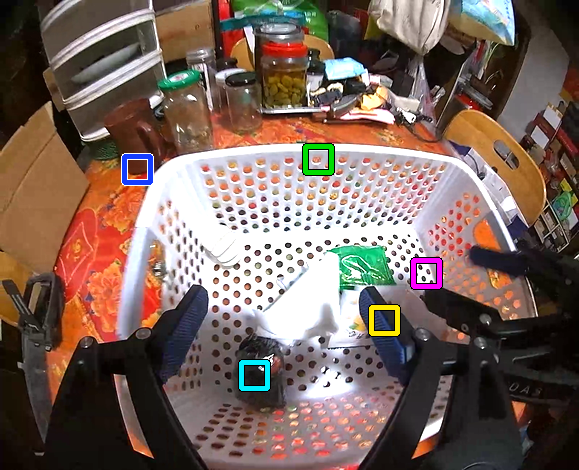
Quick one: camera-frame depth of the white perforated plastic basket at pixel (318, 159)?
That's 0.18 m.

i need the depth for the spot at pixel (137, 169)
Around 0.31 m.

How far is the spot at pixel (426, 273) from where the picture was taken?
Depth: 0.24 m.

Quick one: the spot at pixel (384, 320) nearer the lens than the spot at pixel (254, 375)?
yes

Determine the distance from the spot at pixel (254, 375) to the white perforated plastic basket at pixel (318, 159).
Looks like 0.19 m.

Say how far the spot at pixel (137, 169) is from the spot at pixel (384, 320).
Close to 0.40 m.

